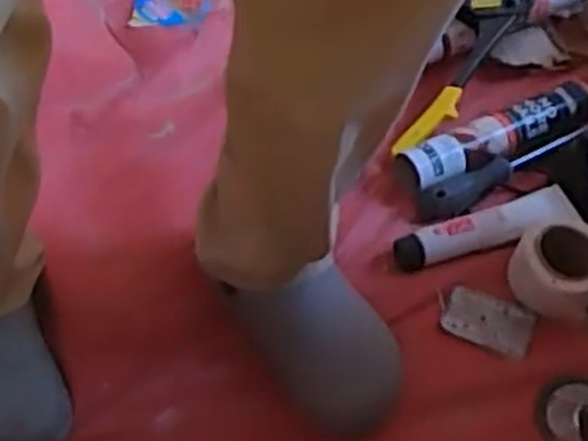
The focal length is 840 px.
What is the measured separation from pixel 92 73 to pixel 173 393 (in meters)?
0.436

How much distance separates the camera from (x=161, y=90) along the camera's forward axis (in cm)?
99.5

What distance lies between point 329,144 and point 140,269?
0.303 meters

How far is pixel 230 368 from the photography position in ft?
2.475

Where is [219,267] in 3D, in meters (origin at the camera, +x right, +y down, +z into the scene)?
(-0.065, 0.041, 0.727)

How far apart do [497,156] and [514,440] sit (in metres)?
0.300

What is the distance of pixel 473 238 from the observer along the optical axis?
829mm

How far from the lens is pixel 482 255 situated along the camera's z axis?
82.1 centimetres

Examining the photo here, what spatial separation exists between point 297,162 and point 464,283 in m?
0.262

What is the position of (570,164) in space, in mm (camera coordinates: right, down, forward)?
(271, -53, 897)

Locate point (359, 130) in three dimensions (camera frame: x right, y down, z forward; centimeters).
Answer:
(4.4, -6.2, 60.6)

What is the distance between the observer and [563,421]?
73.1cm

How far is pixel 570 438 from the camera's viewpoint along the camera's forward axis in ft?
2.371

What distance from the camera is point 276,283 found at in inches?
27.56

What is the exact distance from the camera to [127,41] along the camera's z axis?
104.4 cm

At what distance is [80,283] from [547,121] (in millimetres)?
507

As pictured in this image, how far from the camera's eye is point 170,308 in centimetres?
79.6

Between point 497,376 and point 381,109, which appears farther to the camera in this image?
point 497,376

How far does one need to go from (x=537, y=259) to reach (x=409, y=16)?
0.339 metres
